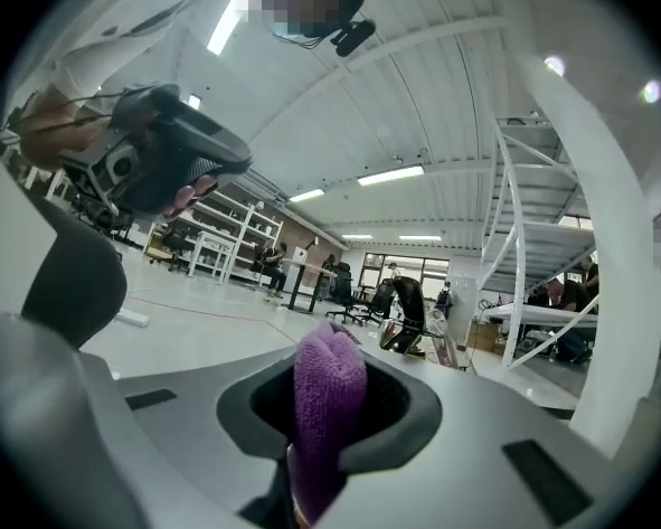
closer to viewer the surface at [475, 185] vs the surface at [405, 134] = The surface at [405, 134]
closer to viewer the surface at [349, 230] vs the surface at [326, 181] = The surface at [326, 181]
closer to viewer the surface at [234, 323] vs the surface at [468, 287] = The surface at [234, 323]
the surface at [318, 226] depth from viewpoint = 6.23 meters
